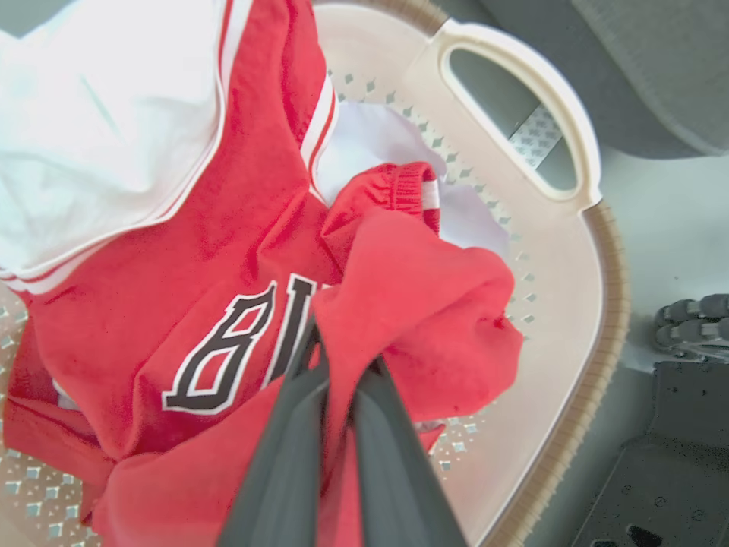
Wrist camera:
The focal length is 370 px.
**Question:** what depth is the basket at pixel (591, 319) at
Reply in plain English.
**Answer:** Relative to the camera, the basket at pixel (591, 319) sits at a depth of 18.4cm.

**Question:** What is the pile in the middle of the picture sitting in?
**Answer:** It is sitting in a pale plastic basket with small holes in it.

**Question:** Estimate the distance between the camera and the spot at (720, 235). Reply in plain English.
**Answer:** Along the camera's viewing axis, the spot at (720, 235) is 47.1cm out.

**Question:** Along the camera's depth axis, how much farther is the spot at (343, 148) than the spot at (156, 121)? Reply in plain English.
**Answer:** With the spot at (156, 121) set to zero depth, the spot at (343, 148) sits at 10.4cm.

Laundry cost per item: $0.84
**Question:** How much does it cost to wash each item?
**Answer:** $0.84

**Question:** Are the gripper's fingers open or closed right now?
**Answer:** Closed, pinching some red fabric

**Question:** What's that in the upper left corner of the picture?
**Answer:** It is a piece of white fabric.

